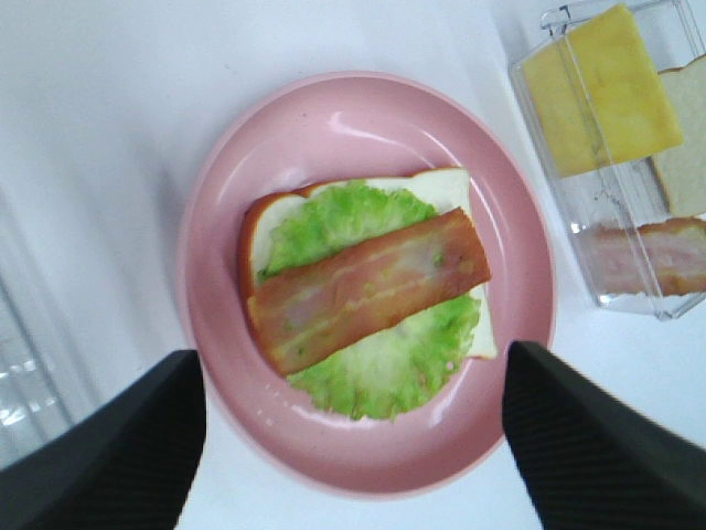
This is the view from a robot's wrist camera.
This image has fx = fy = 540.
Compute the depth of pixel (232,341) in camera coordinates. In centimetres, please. 25.1 centimetres
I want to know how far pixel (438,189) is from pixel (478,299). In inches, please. 2.4 inches
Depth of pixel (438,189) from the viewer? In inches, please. 11.5 inches
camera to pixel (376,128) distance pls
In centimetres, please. 29.7 centimetres
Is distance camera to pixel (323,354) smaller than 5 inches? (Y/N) N
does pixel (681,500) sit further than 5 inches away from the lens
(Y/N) N
